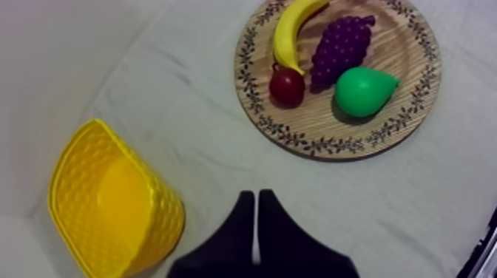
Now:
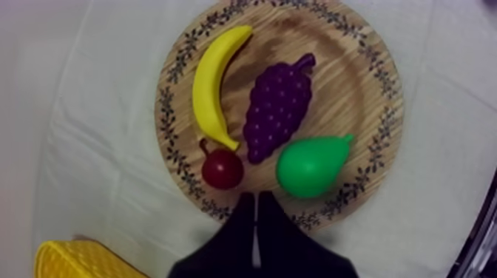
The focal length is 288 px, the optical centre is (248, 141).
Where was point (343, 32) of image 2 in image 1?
[397, 12]
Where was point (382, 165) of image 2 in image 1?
[422, 108]
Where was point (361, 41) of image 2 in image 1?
[410, 19]
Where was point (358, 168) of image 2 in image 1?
[401, 107]
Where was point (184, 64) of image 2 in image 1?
[271, 14]
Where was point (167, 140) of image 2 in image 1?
[242, 64]
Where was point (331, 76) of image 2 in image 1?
[386, 40]
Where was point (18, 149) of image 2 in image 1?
[94, 57]
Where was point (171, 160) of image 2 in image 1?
[241, 80]
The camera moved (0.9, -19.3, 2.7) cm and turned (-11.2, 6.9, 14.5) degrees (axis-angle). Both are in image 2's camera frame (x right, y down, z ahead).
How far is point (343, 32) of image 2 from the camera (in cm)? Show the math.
Match in image 1: (397, 12)
Lens distortion: too large to triangulate
Depth by eye ≈ 32.6 cm
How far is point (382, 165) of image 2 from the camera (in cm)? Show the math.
Match in image 1: (422, 108)
Lens distortion: too large to triangulate
Depth by eye ≈ 31.6 cm
